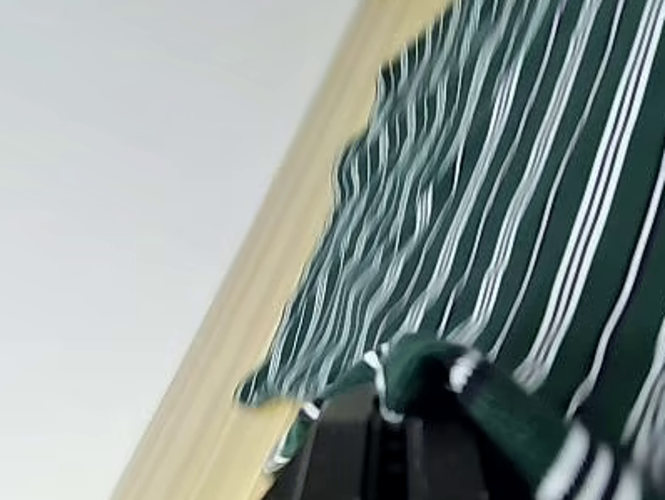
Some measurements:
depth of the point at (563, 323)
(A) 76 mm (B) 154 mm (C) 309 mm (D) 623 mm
B
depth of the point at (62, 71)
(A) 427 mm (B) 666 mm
B
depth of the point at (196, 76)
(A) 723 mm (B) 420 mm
A
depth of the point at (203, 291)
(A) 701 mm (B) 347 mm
A
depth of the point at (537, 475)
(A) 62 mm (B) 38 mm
A
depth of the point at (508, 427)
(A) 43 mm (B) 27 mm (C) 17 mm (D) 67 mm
D
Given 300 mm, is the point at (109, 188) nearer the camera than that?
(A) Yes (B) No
B
